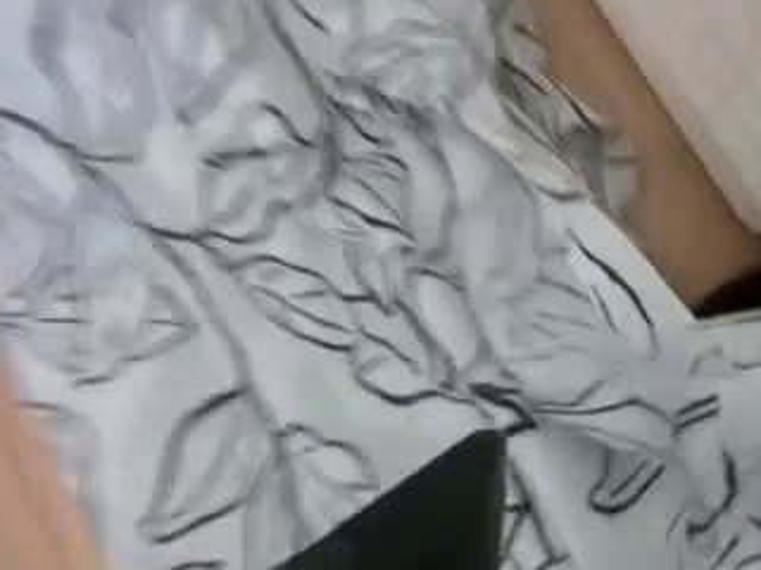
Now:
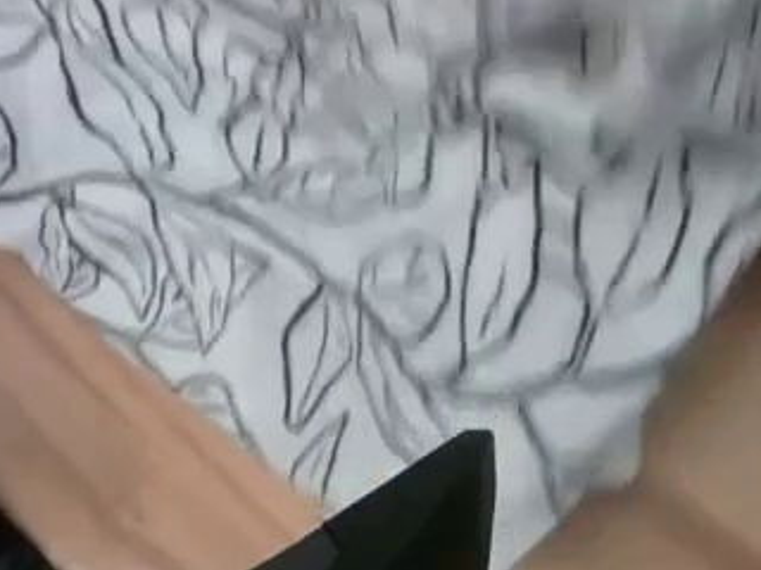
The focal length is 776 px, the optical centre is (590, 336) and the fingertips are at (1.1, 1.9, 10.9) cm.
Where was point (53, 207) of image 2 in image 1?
out of view
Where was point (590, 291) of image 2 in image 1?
out of view
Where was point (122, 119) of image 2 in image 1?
[92, 82]
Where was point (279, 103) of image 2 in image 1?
[282, 182]
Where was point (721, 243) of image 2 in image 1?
out of view
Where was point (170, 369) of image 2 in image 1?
[24, 370]
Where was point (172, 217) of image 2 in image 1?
[101, 216]
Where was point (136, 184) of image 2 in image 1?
[74, 156]
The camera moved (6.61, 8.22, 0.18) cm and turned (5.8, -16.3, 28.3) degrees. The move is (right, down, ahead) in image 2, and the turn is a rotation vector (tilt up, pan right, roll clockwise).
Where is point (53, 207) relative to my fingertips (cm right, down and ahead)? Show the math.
Same point in image 1: out of view, so can't triangulate
Depth ≈ 25.4 cm
Right of the camera ≈ -17.8 cm
Down from the camera ≈ -4.3 cm
Offset = (right, down, depth) − fingertips = (-17.8, -4.3, 25.4) − (1.1, 1.9, 10.9) = (-18.9, -6.2, 14.5) cm
Would the fingertips close on that exact spot? no
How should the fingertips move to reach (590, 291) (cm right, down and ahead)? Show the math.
Same point in image 1: out of view, so can't triangulate
Depth ≈ 17.9 cm
Right of the camera = (x − centre x) × depth ÷ focal length = (590 − 590) × 17.9 ÷ 776 = 0.0 cm
Down from the camera = (y − centre y) × depth ÷ focal length = (291 − 336) × 17.9 ÷ 776 = -1.0 cm
Offset = (right, down, depth) − fingertips = (0.0, -1.0, 17.9) − (1.1, 1.9, 10.9) = (-1.1, -2.9, 7.0) cm
Would the fingertips close on that exact spot? no
